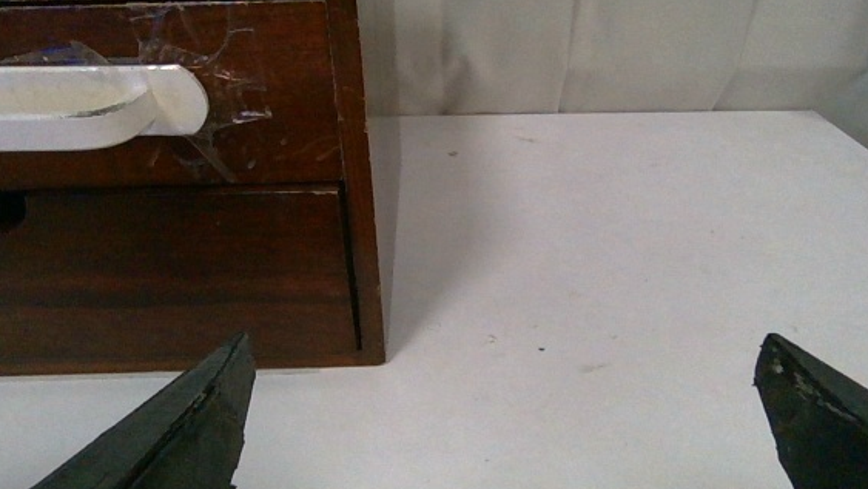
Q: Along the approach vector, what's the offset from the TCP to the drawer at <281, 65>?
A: 6.7 in from the fingertips.
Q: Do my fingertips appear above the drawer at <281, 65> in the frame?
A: No.
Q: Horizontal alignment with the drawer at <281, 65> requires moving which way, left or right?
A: Left, judging by the image.
